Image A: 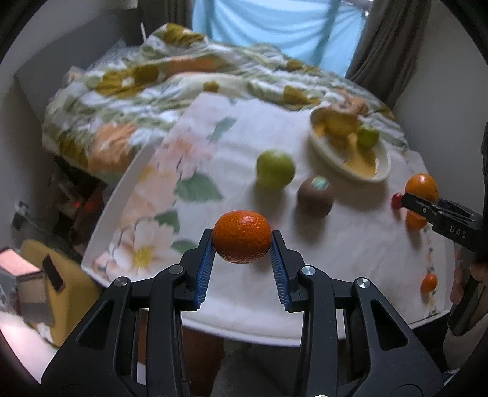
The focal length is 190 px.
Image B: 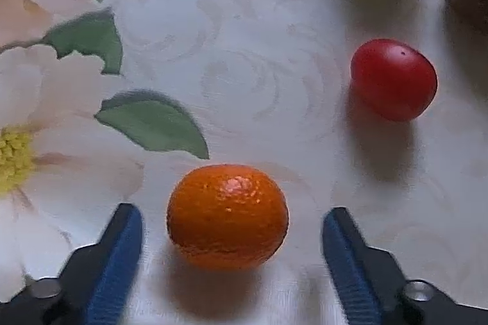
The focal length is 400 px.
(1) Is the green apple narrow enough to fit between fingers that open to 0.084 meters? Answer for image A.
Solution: yes
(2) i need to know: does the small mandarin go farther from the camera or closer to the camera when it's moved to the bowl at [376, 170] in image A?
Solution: farther
